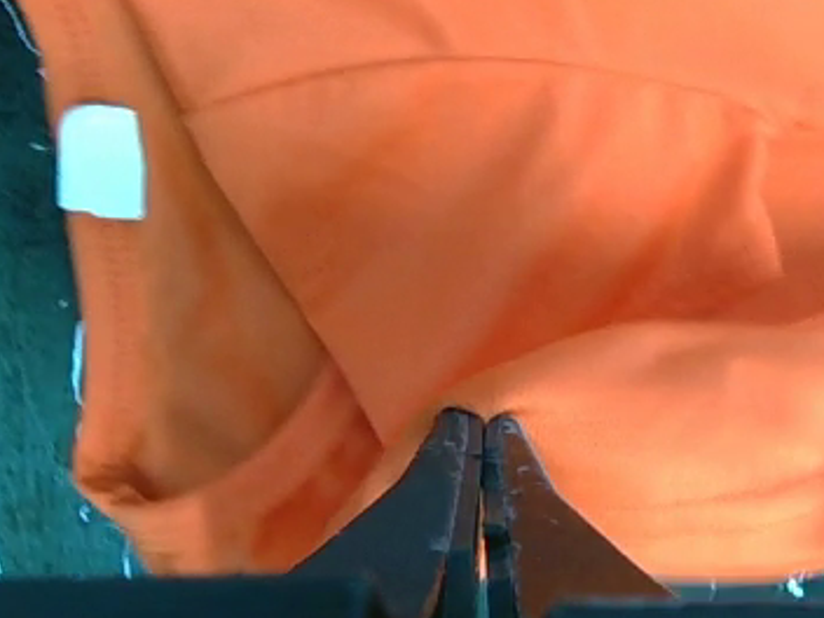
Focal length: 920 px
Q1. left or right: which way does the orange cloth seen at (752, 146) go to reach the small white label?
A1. left

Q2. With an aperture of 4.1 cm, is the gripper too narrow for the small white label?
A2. No

